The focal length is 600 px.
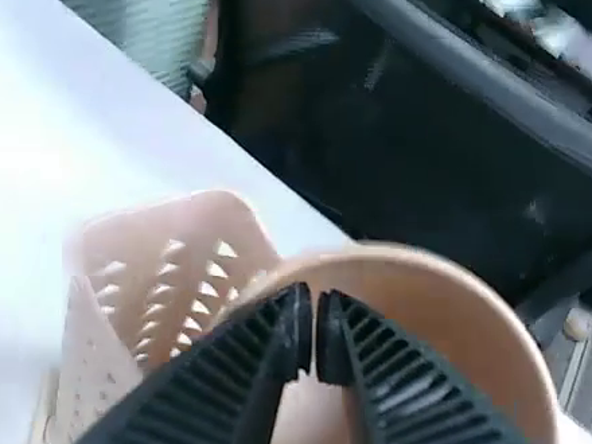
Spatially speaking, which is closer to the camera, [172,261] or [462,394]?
[462,394]

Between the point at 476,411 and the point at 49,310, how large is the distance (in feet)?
1.10

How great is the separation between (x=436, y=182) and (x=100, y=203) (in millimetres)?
278

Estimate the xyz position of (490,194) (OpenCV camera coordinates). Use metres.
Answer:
(0.160, -0.023, 0.488)

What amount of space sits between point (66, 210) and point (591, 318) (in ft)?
4.86

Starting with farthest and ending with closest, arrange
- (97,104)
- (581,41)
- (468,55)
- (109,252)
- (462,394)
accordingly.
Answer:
(581,41)
(97,104)
(468,55)
(109,252)
(462,394)

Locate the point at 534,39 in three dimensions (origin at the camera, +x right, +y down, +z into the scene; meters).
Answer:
(0.466, -0.357, 1.145)

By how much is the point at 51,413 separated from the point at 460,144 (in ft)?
1.10

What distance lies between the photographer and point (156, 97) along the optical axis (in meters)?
0.54

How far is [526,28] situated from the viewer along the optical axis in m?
1.15

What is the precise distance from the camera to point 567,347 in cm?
149.3

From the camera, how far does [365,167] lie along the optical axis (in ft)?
1.99

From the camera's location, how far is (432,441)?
88 mm

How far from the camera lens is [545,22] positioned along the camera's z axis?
3.754ft

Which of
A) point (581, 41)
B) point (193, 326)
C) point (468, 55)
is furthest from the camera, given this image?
point (581, 41)

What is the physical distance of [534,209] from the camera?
45.7cm

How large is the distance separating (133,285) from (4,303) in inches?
5.82

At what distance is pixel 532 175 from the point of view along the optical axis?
1.424 ft

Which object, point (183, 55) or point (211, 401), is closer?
point (211, 401)

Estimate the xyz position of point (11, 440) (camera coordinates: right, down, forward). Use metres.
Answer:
(-0.143, 0.111, 0.326)

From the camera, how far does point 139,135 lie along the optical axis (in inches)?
19.69

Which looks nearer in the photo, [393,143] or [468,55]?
[468,55]
